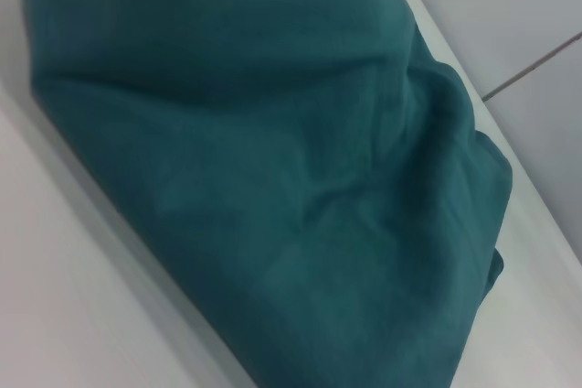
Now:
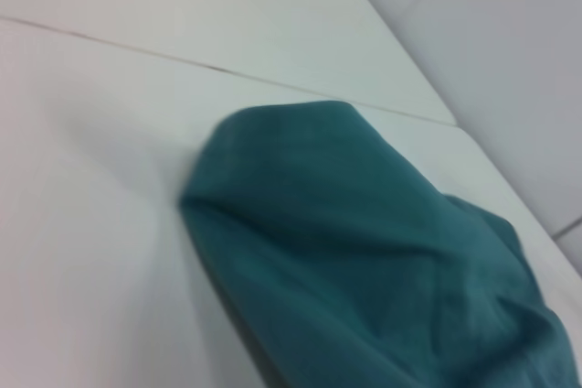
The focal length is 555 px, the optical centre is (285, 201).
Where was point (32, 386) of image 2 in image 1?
out of view
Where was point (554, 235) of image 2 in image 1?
[487, 99]
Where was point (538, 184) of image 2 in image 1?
[477, 41]
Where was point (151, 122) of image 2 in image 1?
out of view
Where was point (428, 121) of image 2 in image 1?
out of view
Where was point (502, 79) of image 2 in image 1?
out of view
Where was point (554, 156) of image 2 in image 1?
[498, 7]
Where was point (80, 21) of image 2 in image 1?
out of view
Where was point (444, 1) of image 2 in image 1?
out of view
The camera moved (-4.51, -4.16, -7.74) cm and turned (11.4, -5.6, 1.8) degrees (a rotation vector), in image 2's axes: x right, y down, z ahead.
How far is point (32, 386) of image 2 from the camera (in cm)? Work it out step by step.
In image 1: out of view, so can't triangulate
Depth ≈ 18.8 cm
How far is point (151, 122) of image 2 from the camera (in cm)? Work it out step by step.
In image 1: out of view, so can't triangulate
Depth ≈ 32.0 cm
